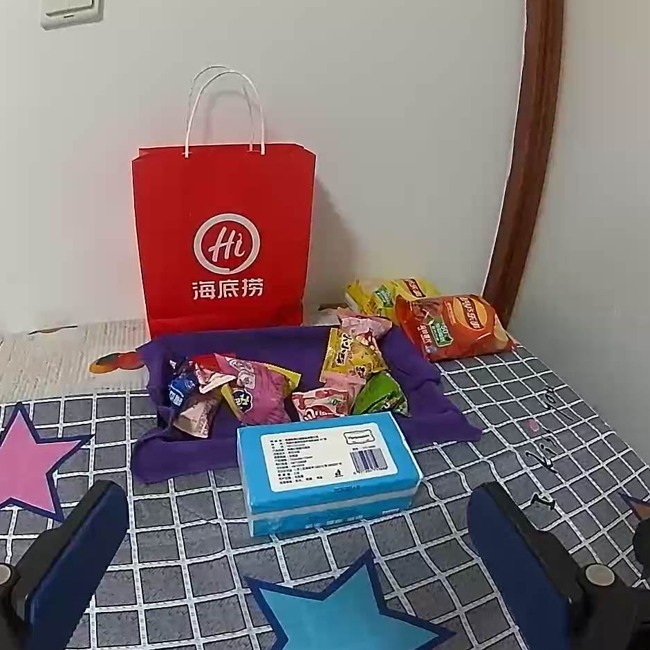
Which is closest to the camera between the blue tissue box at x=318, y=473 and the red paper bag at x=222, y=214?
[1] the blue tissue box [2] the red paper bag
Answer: [1]
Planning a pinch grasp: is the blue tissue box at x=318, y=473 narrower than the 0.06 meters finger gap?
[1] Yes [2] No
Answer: [2]
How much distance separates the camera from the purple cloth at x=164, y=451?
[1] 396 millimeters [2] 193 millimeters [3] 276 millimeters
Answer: [1]
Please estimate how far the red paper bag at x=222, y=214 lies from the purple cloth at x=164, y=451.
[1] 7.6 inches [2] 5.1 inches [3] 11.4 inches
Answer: [3]
